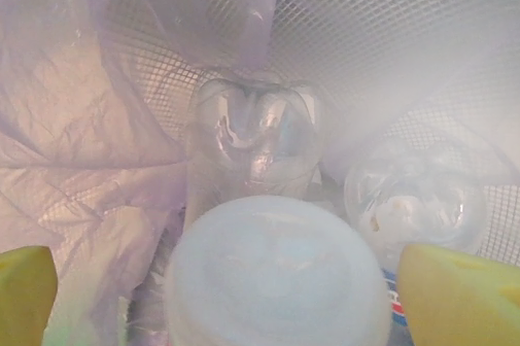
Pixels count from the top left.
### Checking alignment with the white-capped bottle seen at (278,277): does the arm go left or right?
right

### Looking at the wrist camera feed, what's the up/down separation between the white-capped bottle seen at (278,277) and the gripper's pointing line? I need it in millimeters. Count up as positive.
-3

